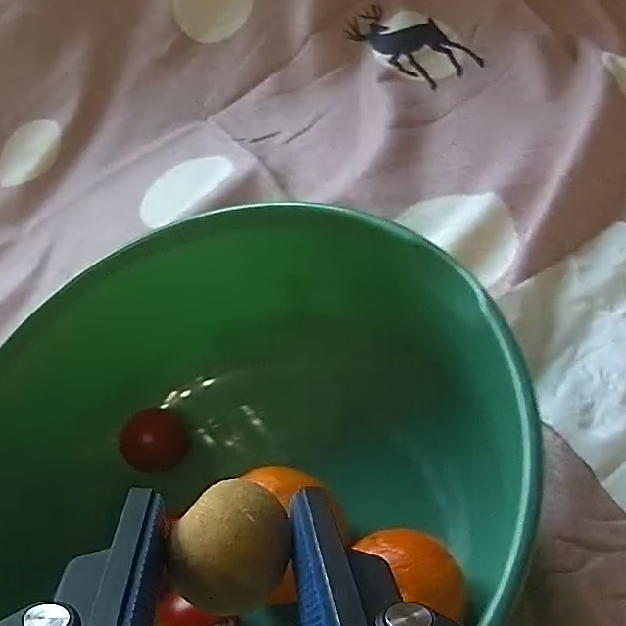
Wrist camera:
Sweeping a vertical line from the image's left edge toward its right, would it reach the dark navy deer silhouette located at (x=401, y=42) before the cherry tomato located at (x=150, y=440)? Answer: no
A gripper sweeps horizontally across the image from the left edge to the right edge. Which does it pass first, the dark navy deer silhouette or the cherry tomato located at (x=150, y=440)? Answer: the cherry tomato
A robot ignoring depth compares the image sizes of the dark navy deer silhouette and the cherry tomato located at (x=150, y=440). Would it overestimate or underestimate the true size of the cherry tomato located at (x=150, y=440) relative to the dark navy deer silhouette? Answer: overestimate
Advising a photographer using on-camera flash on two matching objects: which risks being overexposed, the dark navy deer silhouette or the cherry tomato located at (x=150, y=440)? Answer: the cherry tomato
